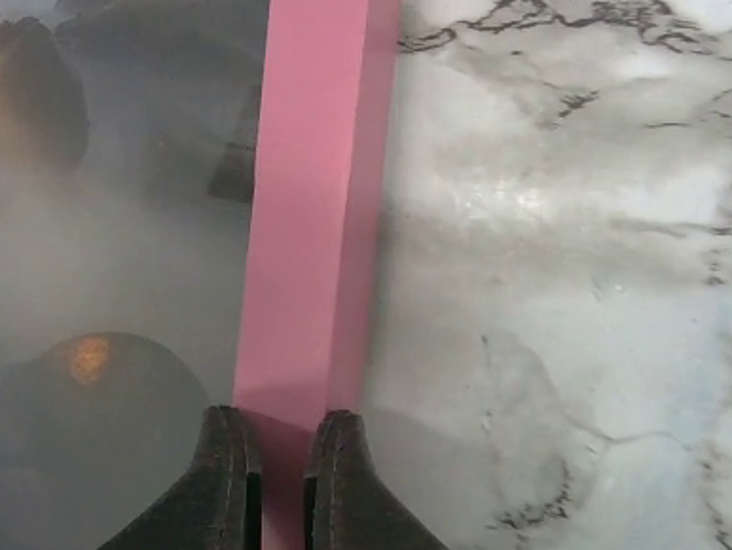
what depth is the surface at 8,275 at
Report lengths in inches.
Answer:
~7.5 inches
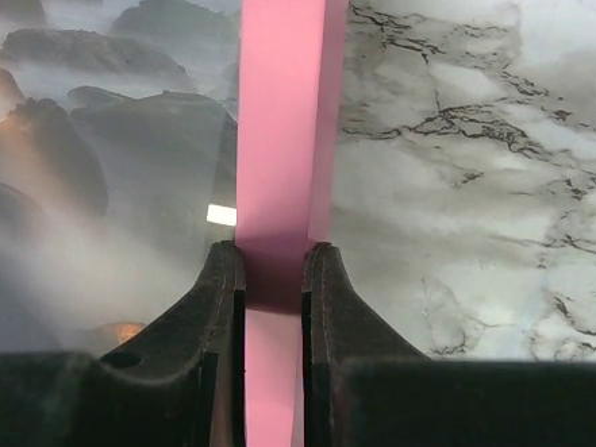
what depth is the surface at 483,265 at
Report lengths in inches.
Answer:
~8.0 inches
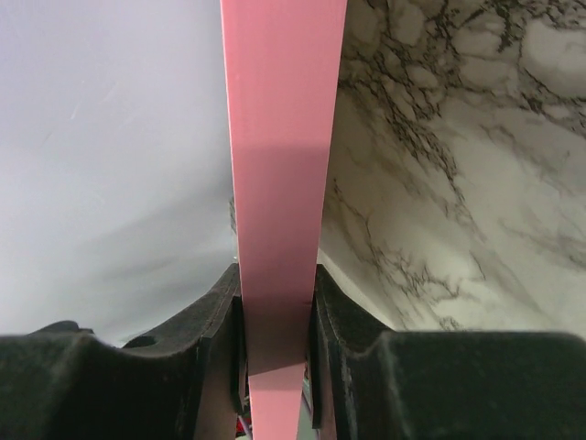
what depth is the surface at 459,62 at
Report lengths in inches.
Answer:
~7.4 inches
